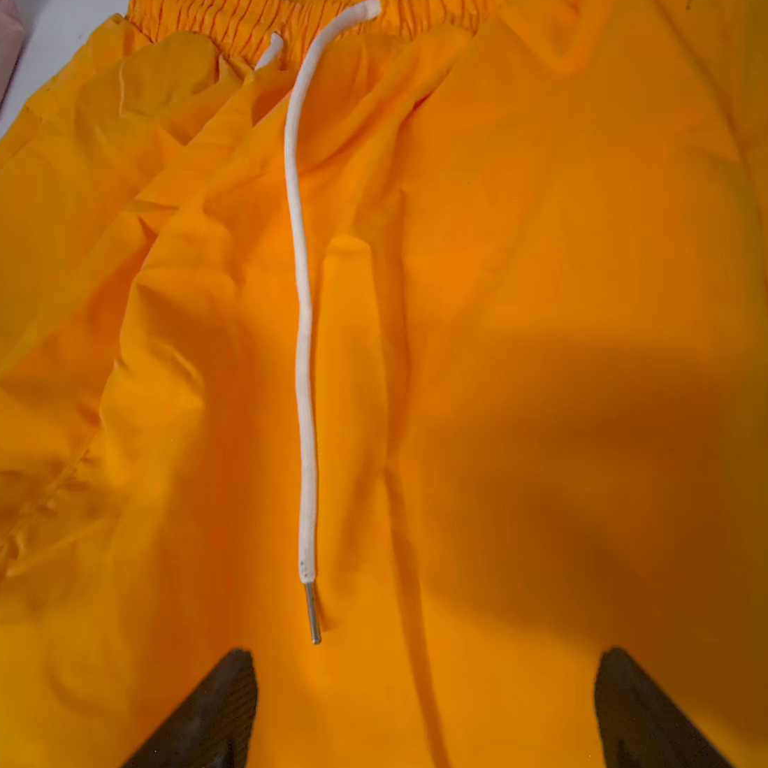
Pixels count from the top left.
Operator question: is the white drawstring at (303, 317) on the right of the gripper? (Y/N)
N.
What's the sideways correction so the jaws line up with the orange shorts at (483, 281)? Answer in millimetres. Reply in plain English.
Roughly 23 millimeters to the right for the orange shorts at (483, 281).
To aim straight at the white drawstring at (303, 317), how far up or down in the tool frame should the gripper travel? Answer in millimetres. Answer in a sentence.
Moving 35 millimeters up aligns it.
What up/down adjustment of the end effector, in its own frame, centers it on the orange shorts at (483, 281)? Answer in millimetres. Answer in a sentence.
For the arm to point straight at the orange shorts at (483, 281), its up/down shift in the tool frame is 46 millimeters up.
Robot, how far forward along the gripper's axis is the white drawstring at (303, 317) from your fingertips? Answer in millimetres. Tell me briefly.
109 millimeters ahead.
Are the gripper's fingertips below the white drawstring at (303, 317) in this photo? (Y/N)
Y.
